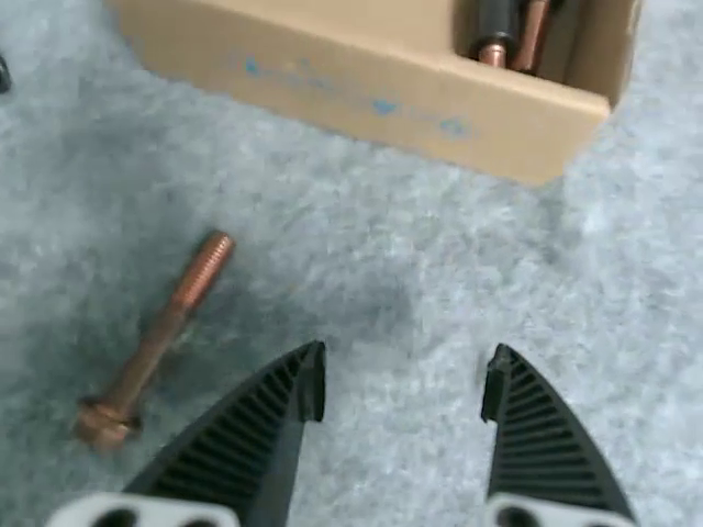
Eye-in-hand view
**Tell me if point (584, 324) is beyond 6.8 centimeters from the camera. Answer in JSON.**
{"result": true}

**Report the depth difference of point (293, 92) with respect to point (332, 32). (in centimetres) Answer in JSON.**
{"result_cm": 3.2}

**Could you estimate how far point (51, 131) is from the camera? (in centimetres) Answer in JSON.**
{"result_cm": 17.9}

